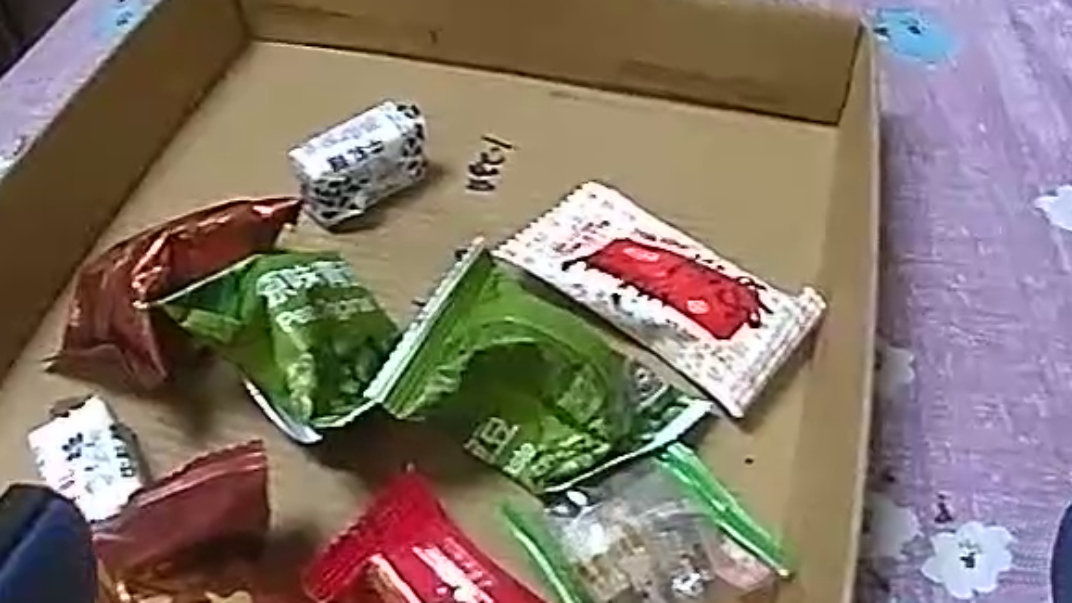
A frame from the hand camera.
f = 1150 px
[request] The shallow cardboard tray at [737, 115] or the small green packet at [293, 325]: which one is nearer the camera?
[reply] small green packet
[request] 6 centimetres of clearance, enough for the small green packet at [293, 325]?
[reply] yes
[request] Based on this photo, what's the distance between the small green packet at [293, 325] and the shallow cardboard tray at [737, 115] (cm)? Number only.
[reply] 15.8
